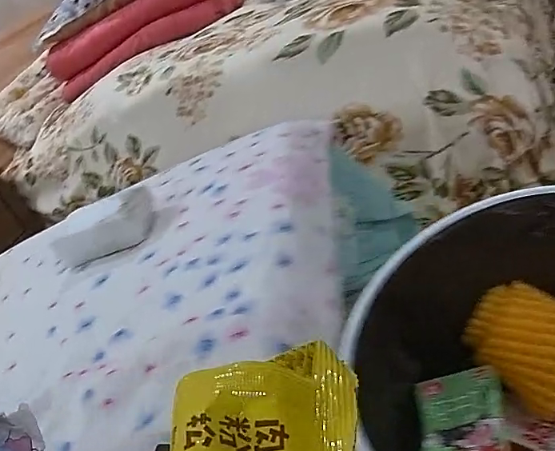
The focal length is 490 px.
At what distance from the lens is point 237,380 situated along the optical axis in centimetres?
11.2

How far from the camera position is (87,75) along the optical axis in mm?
1371

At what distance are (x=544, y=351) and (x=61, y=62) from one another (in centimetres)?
150.3

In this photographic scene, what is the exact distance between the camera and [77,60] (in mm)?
1362

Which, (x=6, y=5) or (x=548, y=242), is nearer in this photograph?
(x=548, y=242)

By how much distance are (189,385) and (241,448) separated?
0.024m

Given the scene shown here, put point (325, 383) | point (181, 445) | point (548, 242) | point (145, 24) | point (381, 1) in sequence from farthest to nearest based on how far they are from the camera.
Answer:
1. point (145, 24)
2. point (381, 1)
3. point (548, 242)
4. point (325, 383)
5. point (181, 445)

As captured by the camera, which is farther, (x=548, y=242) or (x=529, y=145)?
(x=529, y=145)

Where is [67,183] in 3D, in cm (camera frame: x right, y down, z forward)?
(-59.8, -14.1, 133.6)

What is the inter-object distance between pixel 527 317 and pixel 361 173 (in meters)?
0.271

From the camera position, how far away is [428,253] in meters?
0.257

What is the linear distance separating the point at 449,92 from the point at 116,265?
58.8 centimetres

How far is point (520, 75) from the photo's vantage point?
0.699 m

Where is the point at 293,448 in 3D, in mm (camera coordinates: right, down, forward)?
(4, 47, 97)

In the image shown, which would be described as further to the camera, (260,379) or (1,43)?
(1,43)

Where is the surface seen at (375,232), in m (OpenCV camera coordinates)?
(0.102, 0.005, 0.509)

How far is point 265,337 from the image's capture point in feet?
0.705

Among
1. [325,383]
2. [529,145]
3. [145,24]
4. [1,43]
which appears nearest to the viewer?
[325,383]

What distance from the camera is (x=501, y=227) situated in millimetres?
259

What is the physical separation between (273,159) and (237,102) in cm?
61.5

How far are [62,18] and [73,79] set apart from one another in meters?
0.205

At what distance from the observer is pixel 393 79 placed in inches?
30.15

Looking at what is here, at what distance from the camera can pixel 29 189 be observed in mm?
1415
